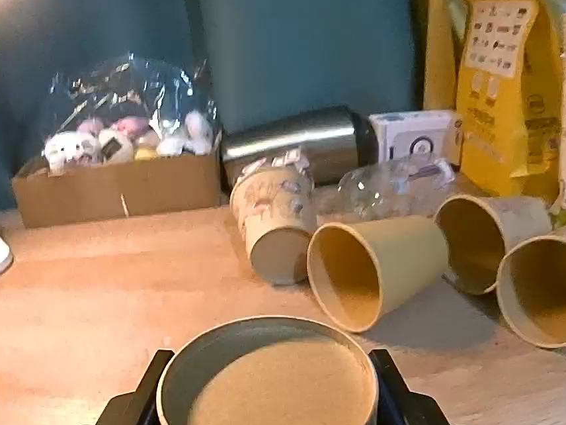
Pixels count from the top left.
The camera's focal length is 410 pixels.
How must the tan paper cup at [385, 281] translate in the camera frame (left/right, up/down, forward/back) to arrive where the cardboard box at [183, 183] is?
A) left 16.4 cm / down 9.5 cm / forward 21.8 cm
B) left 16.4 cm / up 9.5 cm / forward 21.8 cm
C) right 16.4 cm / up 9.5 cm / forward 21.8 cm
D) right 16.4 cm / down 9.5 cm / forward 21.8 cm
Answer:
B
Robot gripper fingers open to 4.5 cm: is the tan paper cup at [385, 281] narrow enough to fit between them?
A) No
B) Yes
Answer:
A
